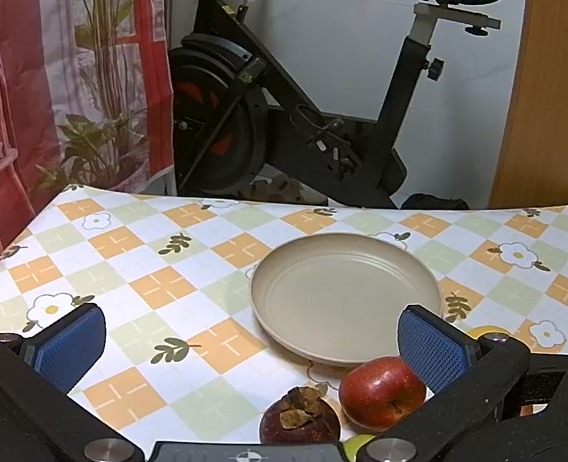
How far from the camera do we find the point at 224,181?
1.452m

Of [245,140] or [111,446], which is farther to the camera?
[245,140]

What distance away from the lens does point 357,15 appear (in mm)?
1293

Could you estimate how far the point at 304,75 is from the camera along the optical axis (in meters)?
1.467

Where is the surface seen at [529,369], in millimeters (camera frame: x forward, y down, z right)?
(88, 30, 52)

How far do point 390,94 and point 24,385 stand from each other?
1113 millimetres

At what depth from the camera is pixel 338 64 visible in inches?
55.03

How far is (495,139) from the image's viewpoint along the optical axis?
1.293m

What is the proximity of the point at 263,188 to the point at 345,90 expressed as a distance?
413 mm

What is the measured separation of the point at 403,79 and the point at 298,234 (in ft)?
2.072

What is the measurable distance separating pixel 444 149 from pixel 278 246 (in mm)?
1020

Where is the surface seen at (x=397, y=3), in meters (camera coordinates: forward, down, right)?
(1.220, -0.633, 0.330)

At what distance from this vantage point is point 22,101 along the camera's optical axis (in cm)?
85.0

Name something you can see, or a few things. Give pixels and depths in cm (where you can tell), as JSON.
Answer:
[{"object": "mangosteen", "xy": [299, 416], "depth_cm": 31.4}, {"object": "red apple", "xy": [382, 391], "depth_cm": 33.7}, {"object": "green fruit", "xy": [356, 445]}]

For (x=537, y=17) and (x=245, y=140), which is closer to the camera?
(x=537, y=17)

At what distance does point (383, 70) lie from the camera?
52.83 inches

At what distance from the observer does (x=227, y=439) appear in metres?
0.353

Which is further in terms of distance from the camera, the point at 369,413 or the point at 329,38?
the point at 329,38
